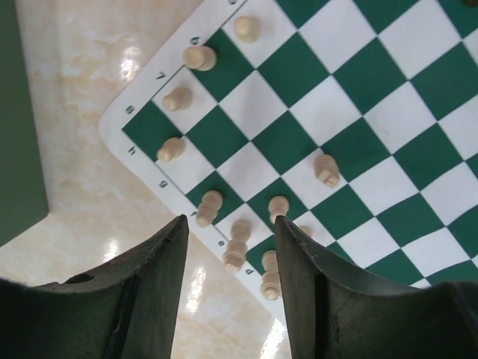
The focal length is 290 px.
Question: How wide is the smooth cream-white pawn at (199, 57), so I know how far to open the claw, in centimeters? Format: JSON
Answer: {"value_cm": 1.4}

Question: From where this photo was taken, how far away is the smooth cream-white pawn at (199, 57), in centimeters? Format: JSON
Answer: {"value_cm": 18.2}

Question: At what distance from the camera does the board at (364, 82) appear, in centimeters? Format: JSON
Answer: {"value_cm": 20.1}

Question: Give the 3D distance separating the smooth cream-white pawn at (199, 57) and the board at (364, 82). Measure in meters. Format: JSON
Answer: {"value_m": 0.113}

